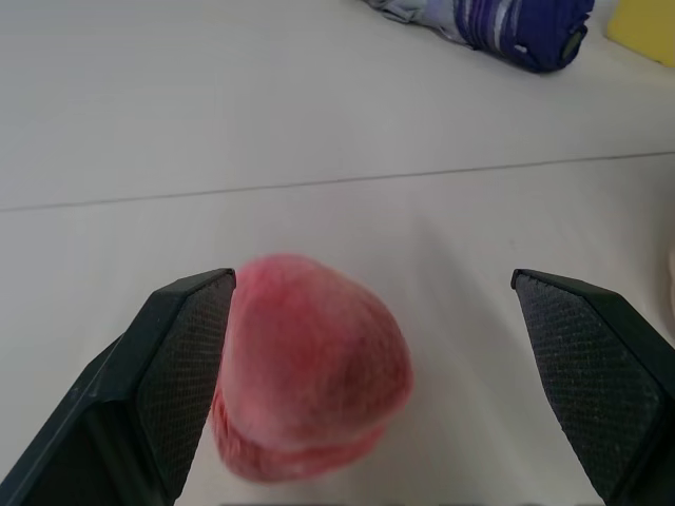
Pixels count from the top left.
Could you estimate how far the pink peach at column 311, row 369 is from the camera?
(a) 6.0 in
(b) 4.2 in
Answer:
(b)
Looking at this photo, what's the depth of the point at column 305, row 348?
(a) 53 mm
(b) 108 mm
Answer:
(b)
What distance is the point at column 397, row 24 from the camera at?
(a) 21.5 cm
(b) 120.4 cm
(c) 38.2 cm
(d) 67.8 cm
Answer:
(c)
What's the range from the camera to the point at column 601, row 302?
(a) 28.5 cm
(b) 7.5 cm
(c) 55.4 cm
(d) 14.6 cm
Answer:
(b)
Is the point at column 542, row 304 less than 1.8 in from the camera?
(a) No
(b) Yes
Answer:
(a)
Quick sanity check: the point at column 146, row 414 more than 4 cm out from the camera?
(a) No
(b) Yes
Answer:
(b)
